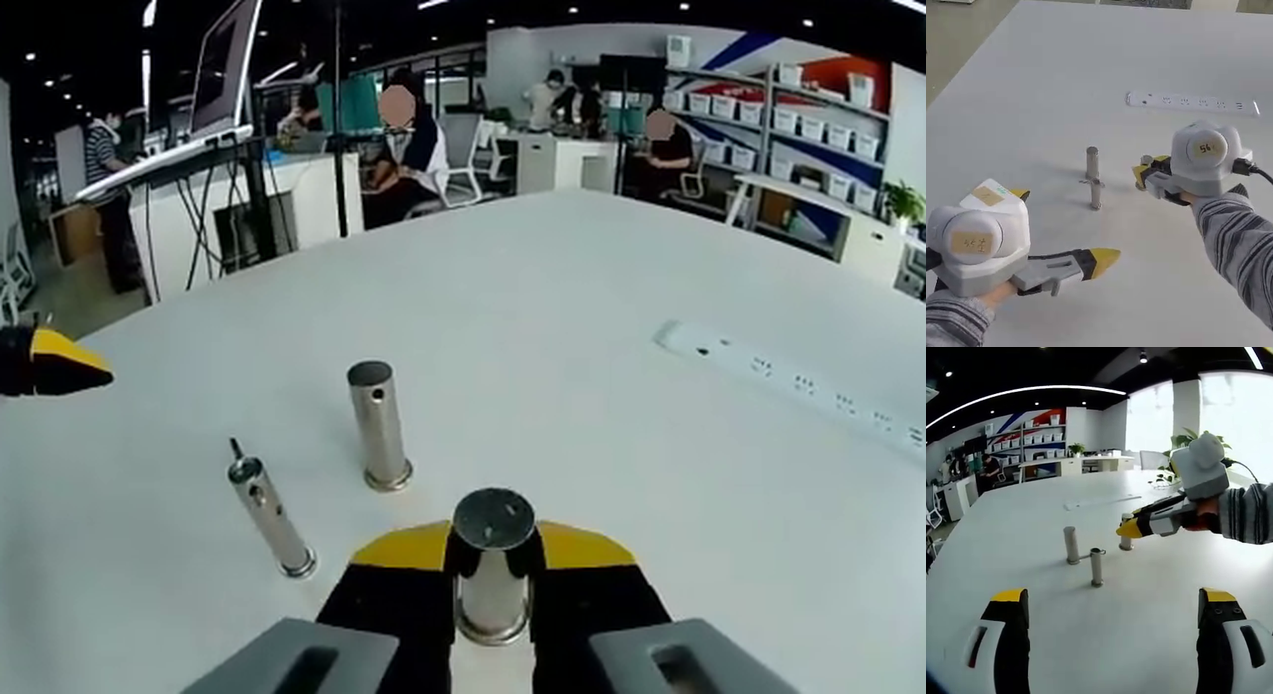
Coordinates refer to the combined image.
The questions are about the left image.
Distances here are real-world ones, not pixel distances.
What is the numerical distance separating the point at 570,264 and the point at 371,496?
36.7 centimetres

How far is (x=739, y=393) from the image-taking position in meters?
0.25

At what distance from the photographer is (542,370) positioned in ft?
0.94

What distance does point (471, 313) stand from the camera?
360 millimetres

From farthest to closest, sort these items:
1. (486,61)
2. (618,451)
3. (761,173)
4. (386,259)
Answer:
(486,61), (761,173), (386,259), (618,451)

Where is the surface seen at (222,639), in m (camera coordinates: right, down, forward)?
(-0.098, 0.119, 0.118)

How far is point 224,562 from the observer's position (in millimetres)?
151

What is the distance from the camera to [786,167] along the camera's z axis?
323.9 cm

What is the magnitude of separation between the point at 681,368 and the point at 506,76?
20.032ft

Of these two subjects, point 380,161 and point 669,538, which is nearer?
point 669,538

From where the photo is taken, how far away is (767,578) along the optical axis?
13.3cm

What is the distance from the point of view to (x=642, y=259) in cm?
49.0

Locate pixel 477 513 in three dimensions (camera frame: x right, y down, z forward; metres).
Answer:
(0.004, 0.042, 0.100)

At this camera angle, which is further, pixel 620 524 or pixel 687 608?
pixel 620 524

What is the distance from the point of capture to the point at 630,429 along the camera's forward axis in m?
0.23

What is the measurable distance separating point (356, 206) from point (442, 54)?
4.82 m

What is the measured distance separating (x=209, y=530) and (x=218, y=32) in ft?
2.59

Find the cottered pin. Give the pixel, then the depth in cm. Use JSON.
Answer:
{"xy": [270, 519], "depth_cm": 13.0}
